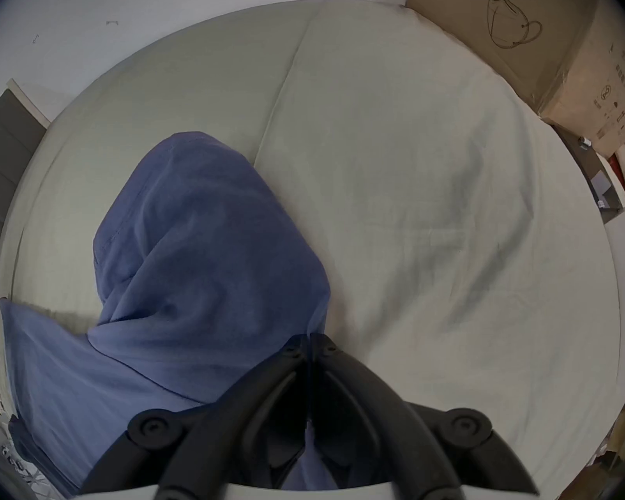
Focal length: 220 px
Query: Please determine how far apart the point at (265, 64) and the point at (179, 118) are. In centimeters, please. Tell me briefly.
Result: Measured in 3D, the distance from the point at (265, 64) to the point at (179, 118) is 11.9 centimeters.
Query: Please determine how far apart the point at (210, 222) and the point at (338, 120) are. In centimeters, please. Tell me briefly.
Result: Measured in 3D, the distance from the point at (210, 222) to the point at (338, 120) is 12.5 centimeters.
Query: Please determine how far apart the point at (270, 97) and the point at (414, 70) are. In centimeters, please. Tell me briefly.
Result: Measured in 3D, the distance from the point at (270, 97) to the point at (414, 70) is 17.7 centimeters.
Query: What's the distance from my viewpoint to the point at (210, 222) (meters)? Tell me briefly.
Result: From the lens, the point at (210, 222) is about 0.122 meters away.
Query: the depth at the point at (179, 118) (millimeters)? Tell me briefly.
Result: The camera is separated from the point at (179, 118) by 174 millimeters.
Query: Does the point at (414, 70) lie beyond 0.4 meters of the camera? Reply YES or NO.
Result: NO
